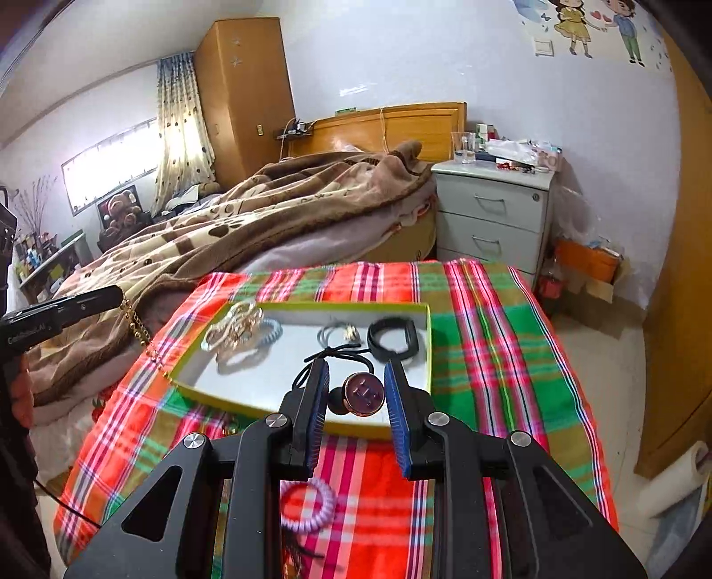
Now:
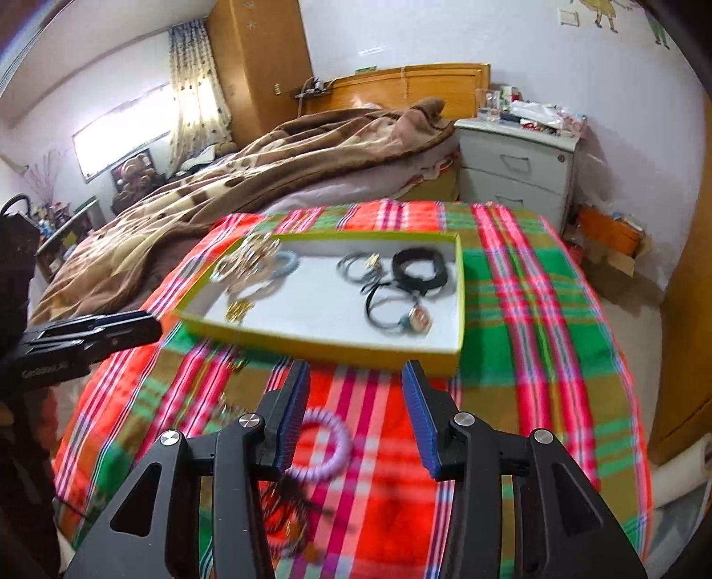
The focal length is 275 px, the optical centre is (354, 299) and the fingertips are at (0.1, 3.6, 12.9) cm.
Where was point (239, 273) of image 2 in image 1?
[226, 342]
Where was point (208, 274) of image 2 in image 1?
[198, 342]
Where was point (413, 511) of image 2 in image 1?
[391, 553]
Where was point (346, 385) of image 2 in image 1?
[328, 453]
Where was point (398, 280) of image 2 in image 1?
[373, 350]
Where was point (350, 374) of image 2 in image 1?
[331, 443]
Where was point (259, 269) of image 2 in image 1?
[246, 338]
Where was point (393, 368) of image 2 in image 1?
[368, 436]
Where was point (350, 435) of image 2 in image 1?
[333, 494]
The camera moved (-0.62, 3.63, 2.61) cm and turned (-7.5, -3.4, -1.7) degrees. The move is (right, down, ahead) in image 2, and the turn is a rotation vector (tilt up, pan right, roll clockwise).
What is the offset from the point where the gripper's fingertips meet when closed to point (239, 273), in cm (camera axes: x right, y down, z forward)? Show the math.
Same point in image 1: (226, 342)
Lens distortion: too large to triangulate
Estimated depth ~ 28.1 cm
Right of the camera ~ -12.6 cm
Down from the camera ~ -2.8 cm
Offset = (right, down, depth) - fingertips = (-12.6, -2.8, 28.1) - (0.1, 3.6, 12.9) = (-12.7, -6.4, 15.2) cm
Between the fingers? no
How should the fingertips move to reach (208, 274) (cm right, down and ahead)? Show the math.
Same point in image 1: (198, 342)
Lens distortion: too large to triangulate
Estimated depth ~ 29.9 cm
Right of the camera ~ -17.6 cm
Down from the camera ~ -3.0 cm
Offset = (right, down, depth) - fingertips = (-17.6, -3.0, 29.9) - (0.1, 3.6, 12.9) = (-17.7, -6.6, 17.0) cm
Between the fingers? no
